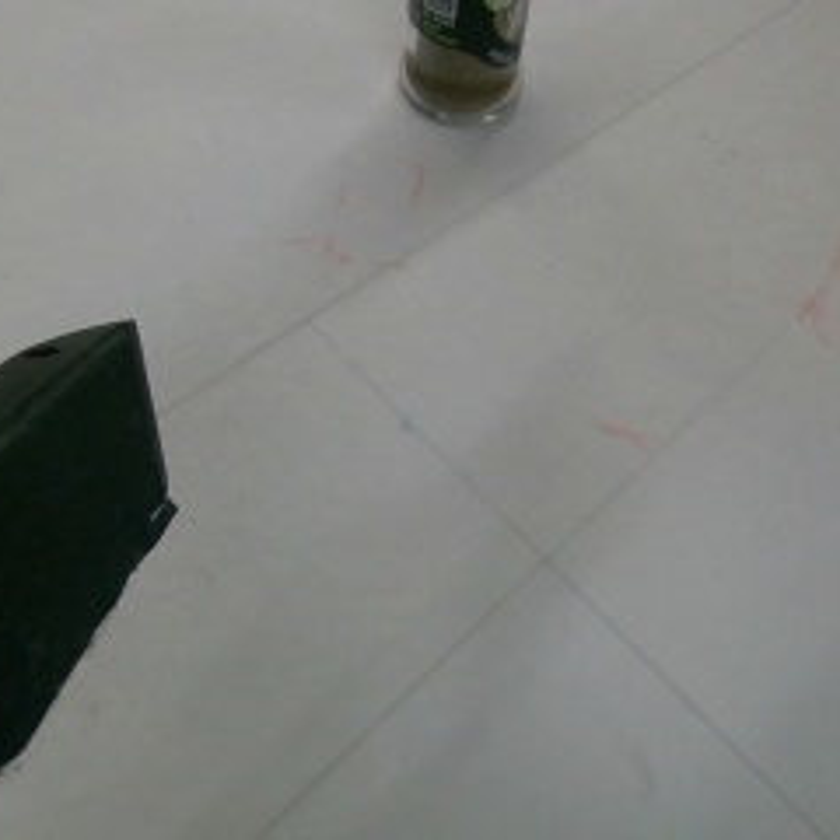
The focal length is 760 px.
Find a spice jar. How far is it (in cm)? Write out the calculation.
Position in the image: (460, 64)
Opposite edges: (404, 61), (519, 61)
Apparent size = 519 − 404 = 115 px
Real size ≈ 3.7 cm
Depth = focal length × real size / apparent size = 760 × 3.7 / 115 = 24.5 cm
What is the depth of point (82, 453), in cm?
7.3
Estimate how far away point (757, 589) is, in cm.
18.5
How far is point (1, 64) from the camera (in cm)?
24.2
